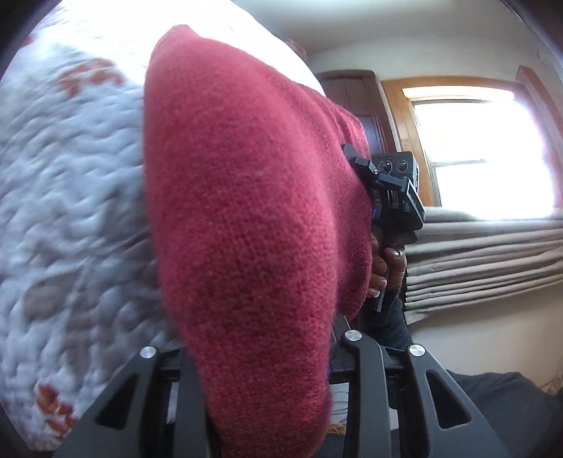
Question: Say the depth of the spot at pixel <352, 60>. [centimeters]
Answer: Looks like 121.9cm.

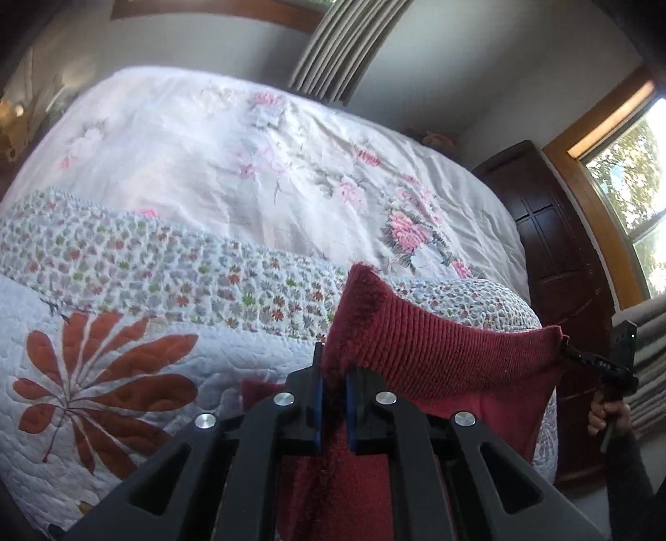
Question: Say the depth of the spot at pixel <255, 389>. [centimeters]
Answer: Looks like 17.4cm.

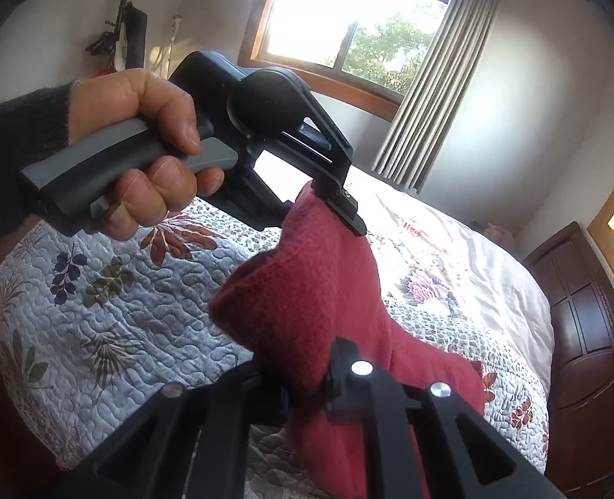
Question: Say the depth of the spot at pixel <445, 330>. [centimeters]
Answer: Looks like 45.6cm.

